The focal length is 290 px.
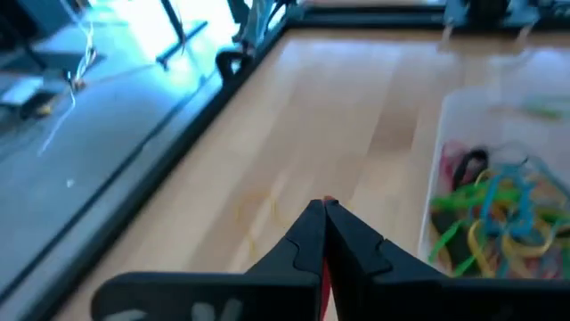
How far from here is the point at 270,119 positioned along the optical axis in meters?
0.43

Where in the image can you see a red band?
(325, 290)

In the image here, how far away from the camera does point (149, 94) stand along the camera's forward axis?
2.44 metres

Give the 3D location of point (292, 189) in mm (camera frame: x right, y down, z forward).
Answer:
(6, 30, 336)

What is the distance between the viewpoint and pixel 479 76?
1.335 feet

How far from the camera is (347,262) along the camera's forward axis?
0.07 m

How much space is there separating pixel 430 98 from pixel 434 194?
16.3 centimetres

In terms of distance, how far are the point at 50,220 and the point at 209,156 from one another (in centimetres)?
183.8

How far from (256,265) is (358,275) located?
2.2 cm

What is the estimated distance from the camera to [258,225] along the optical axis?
31.2cm

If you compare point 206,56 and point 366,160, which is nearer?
point 366,160

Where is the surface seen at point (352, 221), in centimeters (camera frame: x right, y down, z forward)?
(1.9, 1.7, 8.5)

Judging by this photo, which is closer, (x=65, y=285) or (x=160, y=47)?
(x=65, y=285)

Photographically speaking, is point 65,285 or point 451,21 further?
point 451,21

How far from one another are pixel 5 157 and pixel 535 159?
121.03 inches

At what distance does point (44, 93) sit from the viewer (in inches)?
110.19

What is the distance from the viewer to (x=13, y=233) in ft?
5.44

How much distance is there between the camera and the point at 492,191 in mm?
247
